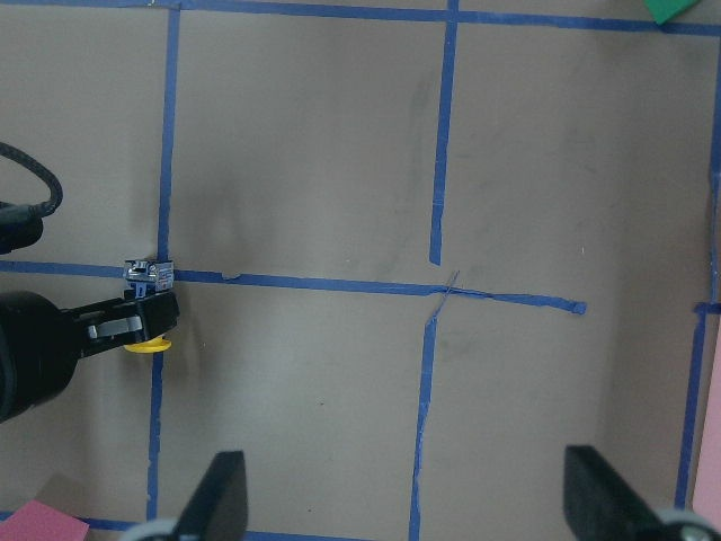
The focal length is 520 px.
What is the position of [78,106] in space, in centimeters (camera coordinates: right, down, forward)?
(-25.2, -14.7, 46.2)

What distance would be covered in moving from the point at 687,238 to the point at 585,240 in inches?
3.52

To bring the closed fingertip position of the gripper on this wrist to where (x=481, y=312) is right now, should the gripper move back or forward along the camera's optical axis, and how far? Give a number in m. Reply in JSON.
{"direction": "forward", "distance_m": 0.304}

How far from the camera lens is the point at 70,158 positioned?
46.6 cm

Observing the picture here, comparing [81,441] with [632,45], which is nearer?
[632,45]

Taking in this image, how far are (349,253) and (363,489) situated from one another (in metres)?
0.216

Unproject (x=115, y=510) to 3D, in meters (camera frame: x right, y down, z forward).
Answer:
(-0.229, 0.221, 0.485)

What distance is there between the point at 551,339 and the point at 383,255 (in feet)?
0.548

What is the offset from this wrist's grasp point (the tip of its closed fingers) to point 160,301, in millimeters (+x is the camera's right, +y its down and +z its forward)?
(-175, -34, 263)

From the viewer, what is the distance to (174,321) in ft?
1.455

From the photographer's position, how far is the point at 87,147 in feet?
1.524

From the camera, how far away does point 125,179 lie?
46.5 centimetres

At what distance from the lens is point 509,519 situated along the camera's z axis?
0.476 metres

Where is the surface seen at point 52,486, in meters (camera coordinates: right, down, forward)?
(-0.289, 0.199, 0.485)

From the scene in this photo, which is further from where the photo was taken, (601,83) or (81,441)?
(81,441)

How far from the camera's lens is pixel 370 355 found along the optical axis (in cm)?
47.0

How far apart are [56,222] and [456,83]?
0.376 m

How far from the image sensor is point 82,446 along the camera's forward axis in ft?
1.580

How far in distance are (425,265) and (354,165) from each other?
0.108 meters

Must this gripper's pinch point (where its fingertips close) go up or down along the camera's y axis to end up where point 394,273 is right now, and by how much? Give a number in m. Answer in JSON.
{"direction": "up", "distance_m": 0.057}

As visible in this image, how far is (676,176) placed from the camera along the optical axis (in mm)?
453

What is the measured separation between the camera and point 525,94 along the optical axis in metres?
0.452

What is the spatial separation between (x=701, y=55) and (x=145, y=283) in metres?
0.510

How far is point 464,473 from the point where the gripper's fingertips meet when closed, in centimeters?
34.8
